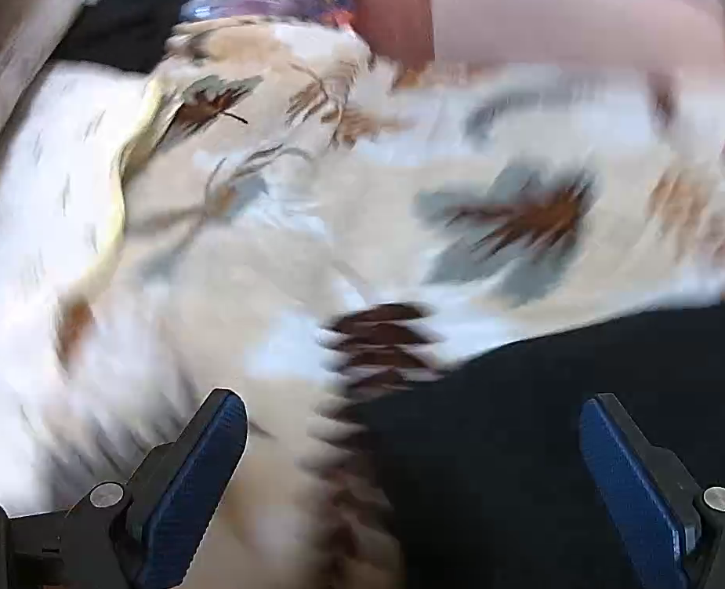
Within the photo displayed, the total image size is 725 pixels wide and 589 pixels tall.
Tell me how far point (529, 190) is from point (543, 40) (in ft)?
1.00

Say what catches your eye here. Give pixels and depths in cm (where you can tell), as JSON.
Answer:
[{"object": "blanket", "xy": [262, 234], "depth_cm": 25.7}, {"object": "pants", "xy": [654, 432]}]

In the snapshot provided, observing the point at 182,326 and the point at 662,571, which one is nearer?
the point at 662,571

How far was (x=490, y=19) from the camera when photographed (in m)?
0.50

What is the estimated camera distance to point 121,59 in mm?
436

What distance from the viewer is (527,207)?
1.073ft

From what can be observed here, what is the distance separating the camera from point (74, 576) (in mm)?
56

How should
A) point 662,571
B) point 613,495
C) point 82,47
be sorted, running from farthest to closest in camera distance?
point 82,47 → point 613,495 → point 662,571

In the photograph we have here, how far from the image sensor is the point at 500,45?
0.52 m

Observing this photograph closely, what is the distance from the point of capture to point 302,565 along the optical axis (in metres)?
0.16

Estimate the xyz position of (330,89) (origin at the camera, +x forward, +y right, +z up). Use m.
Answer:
(0.433, -0.034, 0.195)

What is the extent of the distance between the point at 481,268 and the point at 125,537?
0.836 ft

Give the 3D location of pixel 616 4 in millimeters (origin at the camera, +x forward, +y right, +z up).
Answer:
(467, 313, 369)

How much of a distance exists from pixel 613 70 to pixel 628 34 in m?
0.06

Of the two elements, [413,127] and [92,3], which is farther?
[92,3]

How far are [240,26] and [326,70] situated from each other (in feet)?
0.47

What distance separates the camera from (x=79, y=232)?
30.3 cm

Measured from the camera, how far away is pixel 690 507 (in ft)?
0.21
